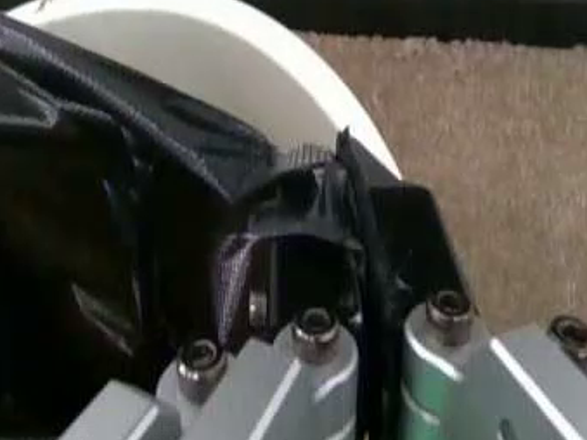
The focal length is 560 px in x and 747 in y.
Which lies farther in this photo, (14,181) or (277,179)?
(14,181)

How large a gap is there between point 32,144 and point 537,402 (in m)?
0.130

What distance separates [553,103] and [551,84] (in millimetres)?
15

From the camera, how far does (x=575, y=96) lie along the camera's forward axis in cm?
49.5

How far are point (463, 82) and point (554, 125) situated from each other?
3.26 inches

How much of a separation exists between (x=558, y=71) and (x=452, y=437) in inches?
18.81

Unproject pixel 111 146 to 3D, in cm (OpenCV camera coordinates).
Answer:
(-4.8, -1.5, 14.7)

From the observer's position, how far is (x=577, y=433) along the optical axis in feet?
0.233

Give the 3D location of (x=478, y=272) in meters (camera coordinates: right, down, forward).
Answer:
(0.148, 0.031, 0.459)

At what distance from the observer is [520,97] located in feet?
1.644

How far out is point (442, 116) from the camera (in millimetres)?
506

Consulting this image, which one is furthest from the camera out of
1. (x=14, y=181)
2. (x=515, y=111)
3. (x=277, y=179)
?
(x=515, y=111)

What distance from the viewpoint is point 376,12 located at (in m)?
0.520

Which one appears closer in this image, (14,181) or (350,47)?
(14,181)

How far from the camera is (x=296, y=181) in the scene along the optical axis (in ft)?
0.408

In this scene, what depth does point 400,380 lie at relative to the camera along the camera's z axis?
100 millimetres

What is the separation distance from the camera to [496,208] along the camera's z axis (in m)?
0.473

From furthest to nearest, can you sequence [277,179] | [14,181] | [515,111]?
[515,111]
[14,181]
[277,179]

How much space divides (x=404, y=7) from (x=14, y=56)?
0.422 m

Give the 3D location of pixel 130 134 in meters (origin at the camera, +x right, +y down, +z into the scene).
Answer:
(-0.043, -0.017, 0.145)

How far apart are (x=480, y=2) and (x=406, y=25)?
0.068 meters

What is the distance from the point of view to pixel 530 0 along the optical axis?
481mm

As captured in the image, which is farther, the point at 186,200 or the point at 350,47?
the point at 350,47
